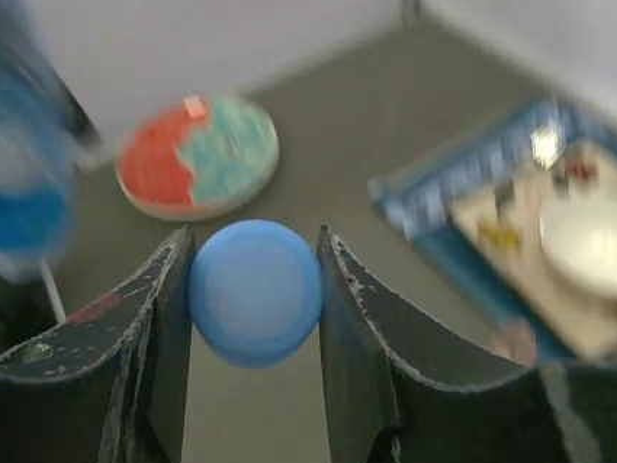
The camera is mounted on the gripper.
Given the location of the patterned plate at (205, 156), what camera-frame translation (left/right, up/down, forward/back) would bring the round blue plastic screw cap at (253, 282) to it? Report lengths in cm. 8.9 left, then 3.8 up, then 65.0 forward
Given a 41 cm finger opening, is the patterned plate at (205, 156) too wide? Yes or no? no
